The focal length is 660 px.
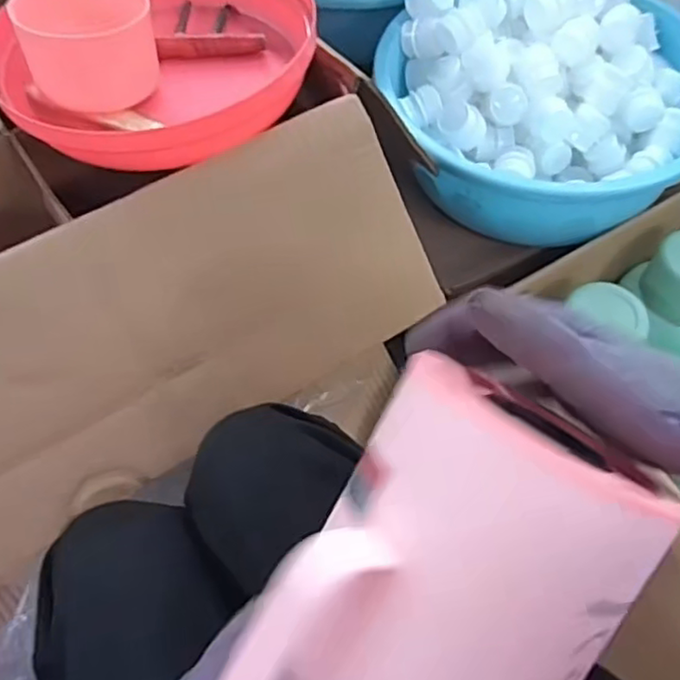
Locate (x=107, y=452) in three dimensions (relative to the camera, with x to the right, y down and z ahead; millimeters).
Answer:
(-152, 74, 455)

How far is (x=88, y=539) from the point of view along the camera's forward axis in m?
0.418

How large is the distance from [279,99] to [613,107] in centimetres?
40.6

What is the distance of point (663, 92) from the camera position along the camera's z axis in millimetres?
671

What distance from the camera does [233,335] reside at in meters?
0.488

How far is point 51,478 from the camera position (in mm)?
455

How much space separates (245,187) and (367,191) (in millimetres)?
91

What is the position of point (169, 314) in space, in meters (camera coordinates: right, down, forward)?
(-0.114, -0.018, 0.463)

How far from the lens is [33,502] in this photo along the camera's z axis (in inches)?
17.90

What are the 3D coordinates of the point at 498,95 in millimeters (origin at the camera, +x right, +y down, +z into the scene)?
(171, -260, 687)

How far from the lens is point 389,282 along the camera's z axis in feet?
1.717

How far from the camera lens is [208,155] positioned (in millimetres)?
460

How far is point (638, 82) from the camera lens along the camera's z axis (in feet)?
2.223

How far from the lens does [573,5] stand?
69.3 cm
